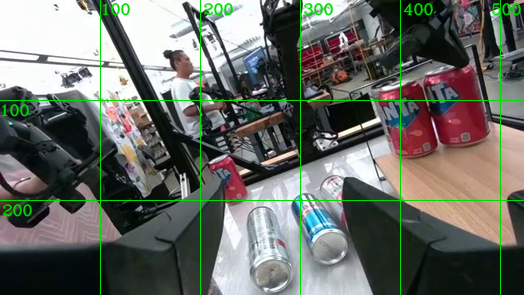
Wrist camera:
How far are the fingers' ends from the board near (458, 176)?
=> 34.7 cm.
